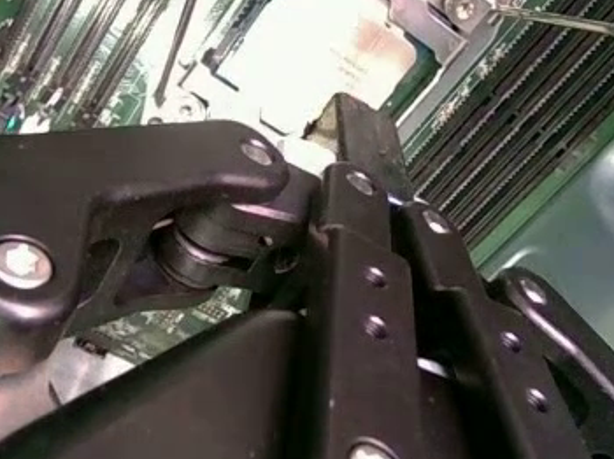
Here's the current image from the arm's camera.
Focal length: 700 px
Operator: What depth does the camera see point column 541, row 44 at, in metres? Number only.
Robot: 0.198
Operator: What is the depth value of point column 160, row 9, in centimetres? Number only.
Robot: 19.1
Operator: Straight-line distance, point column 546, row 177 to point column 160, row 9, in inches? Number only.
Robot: 5.2
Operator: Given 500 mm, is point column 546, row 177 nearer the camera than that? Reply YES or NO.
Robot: YES
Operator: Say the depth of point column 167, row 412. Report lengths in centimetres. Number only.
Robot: 7.1
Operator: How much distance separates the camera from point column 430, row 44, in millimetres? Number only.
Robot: 193
